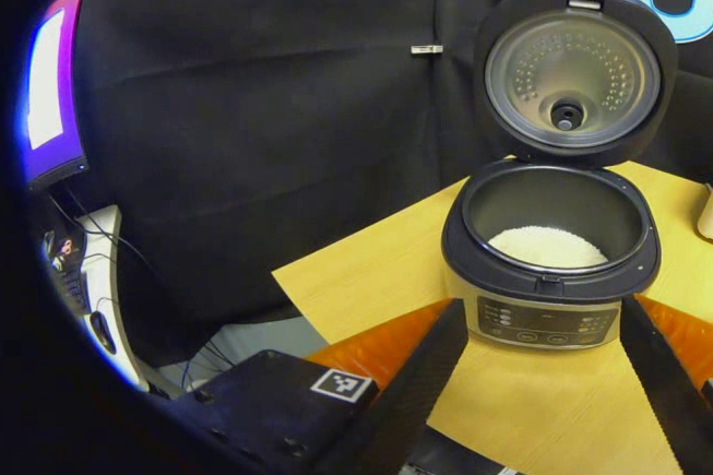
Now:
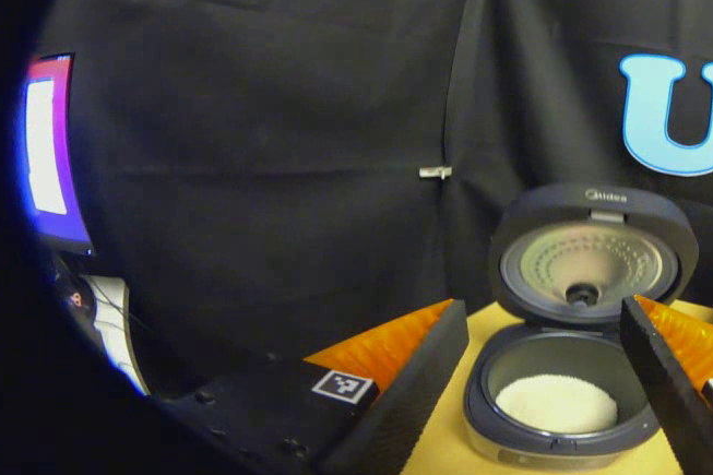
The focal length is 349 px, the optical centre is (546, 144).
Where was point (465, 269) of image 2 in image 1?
[457, 149]
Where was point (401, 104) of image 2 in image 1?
out of view
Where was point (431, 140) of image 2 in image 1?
[423, 20]
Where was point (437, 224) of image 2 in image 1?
[429, 102]
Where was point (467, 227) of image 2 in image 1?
[459, 107]
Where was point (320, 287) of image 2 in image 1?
[313, 174]
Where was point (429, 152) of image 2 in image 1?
[421, 31]
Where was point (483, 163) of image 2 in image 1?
[473, 39]
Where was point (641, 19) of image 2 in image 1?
out of view
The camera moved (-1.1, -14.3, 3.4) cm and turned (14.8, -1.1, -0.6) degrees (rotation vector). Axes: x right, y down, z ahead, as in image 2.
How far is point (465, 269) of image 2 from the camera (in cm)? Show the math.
Same point in image 1: (457, 149)
Lens distortion: too large to triangulate
Depth ≈ 103.0 cm
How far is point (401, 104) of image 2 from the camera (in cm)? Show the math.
Same point in image 1: out of view, so can't triangulate
Depth ≈ 88.1 cm
